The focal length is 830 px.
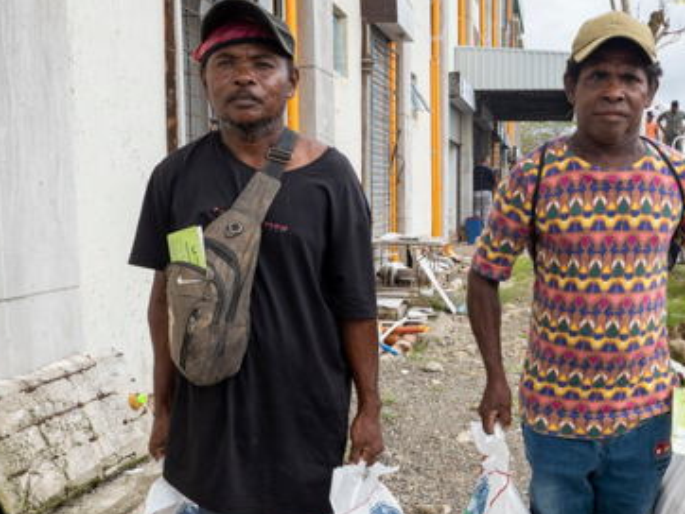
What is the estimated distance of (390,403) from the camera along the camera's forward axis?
17.6 feet

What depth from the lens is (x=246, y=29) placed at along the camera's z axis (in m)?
2.02

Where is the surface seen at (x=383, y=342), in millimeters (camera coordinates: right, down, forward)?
(346, 725, 6987)

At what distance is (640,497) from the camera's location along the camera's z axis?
2.01 metres

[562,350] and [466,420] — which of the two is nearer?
[562,350]

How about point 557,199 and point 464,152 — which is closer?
point 557,199

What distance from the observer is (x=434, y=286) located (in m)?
8.90

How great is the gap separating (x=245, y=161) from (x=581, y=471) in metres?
1.12

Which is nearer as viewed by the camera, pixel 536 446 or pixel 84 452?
pixel 536 446

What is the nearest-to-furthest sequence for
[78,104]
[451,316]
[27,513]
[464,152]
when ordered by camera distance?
[27,513] < [78,104] < [451,316] < [464,152]

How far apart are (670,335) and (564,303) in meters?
4.51

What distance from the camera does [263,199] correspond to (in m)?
1.93

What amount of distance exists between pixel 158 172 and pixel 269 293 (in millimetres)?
424

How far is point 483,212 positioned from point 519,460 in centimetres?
1664

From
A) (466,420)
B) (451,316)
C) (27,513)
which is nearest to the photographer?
(27,513)

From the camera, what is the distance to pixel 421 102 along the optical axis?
42.5ft

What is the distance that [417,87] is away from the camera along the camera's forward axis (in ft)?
42.3

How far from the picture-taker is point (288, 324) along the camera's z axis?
6.44 ft

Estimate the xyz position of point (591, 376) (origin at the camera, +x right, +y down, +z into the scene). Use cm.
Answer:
(61, 29, 197)

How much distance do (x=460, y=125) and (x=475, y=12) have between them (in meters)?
2.65

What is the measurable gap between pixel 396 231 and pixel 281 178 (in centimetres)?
972

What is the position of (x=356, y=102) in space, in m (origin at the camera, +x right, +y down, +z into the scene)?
(0.17, -1.62, 9.07)

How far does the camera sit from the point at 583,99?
201cm
